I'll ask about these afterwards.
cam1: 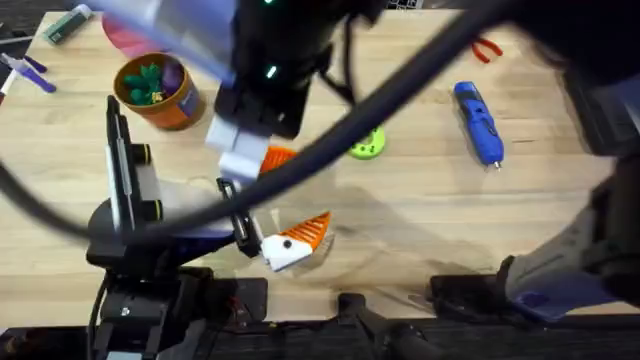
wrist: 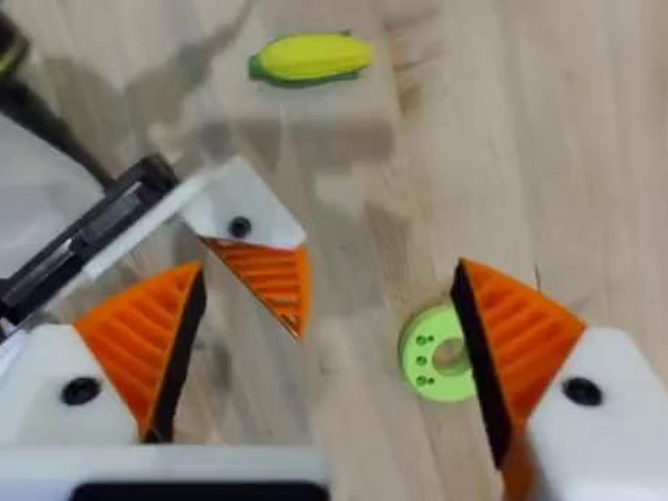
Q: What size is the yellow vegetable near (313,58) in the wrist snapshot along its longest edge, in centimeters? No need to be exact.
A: About 9 cm.
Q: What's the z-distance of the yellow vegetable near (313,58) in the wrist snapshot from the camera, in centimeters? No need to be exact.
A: About 37 cm.
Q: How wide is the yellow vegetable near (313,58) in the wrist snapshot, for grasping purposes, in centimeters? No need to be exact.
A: About 3 cm.
